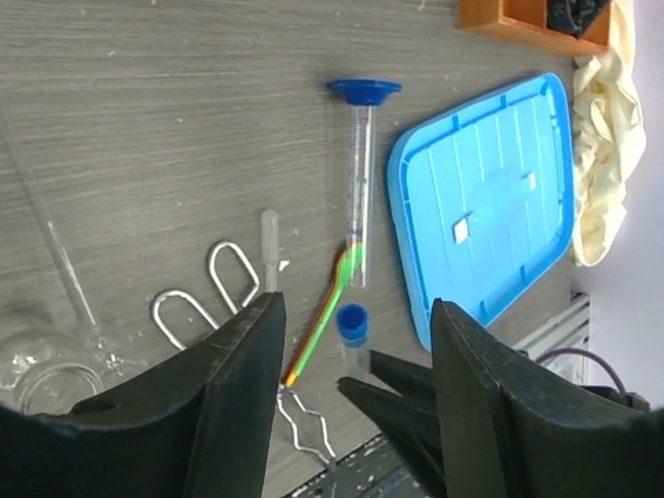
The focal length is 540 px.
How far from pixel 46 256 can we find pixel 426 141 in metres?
0.338

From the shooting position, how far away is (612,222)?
76.2cm

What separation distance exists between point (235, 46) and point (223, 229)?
0.125 meters

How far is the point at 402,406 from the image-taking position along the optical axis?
0.247 m

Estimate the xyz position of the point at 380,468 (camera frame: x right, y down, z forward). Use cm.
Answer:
(4.7, 21.4, 52.6)

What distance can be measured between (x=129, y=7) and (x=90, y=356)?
20.7 centimetres

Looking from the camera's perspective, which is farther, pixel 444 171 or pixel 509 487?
pixel 444 171

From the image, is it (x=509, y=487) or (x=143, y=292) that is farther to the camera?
(x=143, y=292)

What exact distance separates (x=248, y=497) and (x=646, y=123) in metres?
0.791

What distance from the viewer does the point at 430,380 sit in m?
0.252

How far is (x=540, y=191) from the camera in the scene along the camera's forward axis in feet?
2.191

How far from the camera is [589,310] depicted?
84.2 cm

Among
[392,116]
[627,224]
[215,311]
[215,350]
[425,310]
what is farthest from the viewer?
[627,224]

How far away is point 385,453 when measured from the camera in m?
0.528

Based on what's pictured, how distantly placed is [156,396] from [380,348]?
438 mm

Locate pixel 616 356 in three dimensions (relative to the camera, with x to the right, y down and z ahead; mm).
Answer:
(451, 171, 826)

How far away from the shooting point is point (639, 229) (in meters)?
0.756

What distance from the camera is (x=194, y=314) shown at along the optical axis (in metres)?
0.371

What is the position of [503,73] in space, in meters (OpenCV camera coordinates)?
(0.194, -0.198, 0.594)

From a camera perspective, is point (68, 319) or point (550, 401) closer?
point (550, 401)

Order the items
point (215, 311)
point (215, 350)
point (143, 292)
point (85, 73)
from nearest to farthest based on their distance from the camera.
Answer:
point (215, 350) → point (85, 73) → point (143, 292) → point (215, 311)

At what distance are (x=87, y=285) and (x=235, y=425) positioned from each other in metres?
0.259

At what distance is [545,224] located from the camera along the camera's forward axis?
690mm
